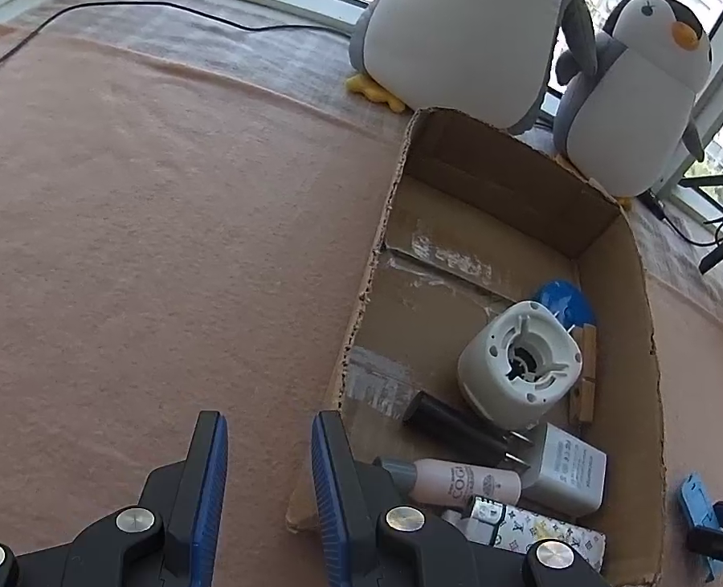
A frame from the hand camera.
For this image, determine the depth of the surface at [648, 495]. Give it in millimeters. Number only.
197

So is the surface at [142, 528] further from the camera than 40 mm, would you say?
yes

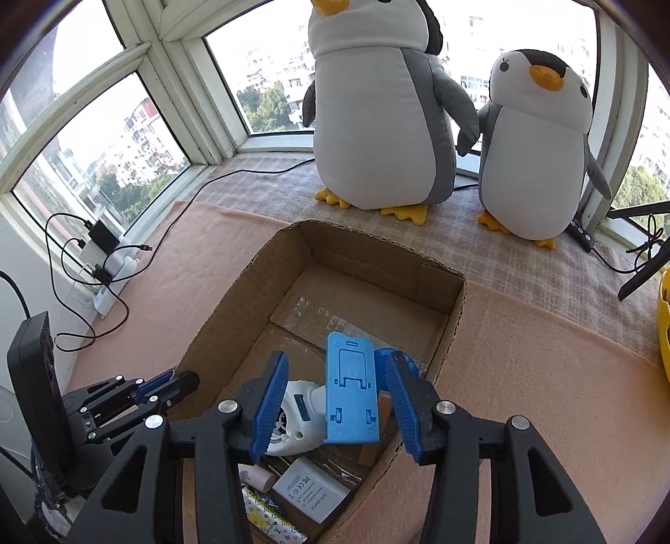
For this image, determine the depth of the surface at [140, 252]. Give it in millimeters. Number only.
409

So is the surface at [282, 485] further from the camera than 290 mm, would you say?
no

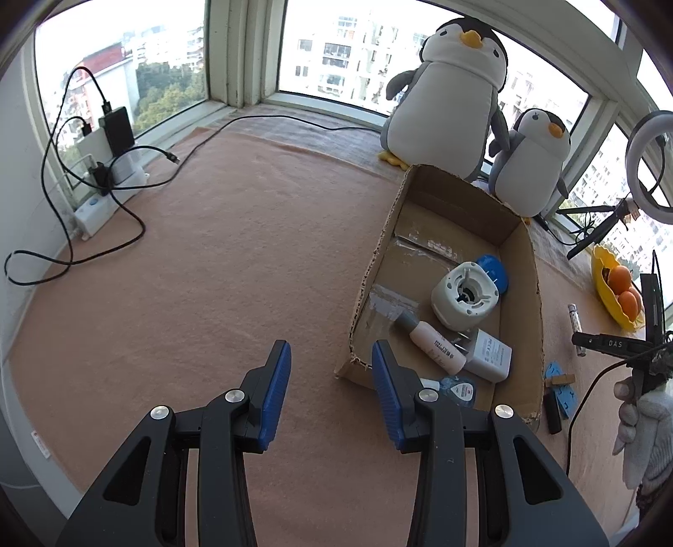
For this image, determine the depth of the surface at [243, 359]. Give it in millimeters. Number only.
190

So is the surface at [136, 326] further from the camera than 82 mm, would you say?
yes

